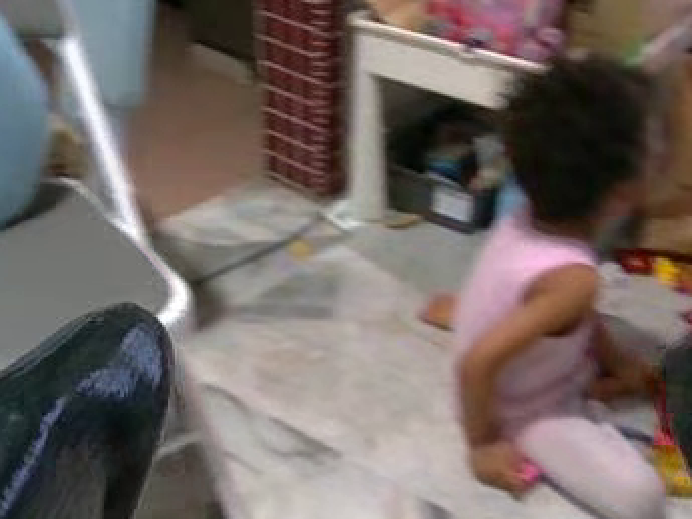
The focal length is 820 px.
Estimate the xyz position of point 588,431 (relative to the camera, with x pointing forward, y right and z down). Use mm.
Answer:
(1065, 321, 229)

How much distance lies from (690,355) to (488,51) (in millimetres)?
1282

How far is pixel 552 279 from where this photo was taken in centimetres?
96.1

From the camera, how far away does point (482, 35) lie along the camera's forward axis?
1343 mm

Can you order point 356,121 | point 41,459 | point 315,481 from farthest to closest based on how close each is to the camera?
point 356,121, point 315,481, point 41,459

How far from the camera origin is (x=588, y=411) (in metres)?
1.112

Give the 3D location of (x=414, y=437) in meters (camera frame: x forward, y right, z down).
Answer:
(1.146, 0.097, 0.255)

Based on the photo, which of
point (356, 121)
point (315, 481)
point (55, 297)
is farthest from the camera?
point (356, 121)

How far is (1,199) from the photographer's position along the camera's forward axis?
84.9 centimetres

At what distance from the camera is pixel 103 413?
7.8 cm

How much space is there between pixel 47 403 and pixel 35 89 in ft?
2.739

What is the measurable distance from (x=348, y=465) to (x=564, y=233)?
425 mm

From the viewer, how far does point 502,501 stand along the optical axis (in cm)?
105.6

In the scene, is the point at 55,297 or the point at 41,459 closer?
the point at 41,459

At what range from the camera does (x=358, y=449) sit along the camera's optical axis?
3.694 ft

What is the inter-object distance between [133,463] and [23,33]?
2.892 ft

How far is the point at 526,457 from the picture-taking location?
1086 millimetres

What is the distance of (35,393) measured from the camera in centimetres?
7.1

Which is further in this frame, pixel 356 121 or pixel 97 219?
pixel 356 121

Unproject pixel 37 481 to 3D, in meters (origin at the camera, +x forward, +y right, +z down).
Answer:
(0.064, -0.025, 0.018)

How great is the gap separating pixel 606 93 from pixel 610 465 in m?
0.463

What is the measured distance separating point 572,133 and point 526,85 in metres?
0.088

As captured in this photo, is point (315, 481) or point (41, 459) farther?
point (315, 481)
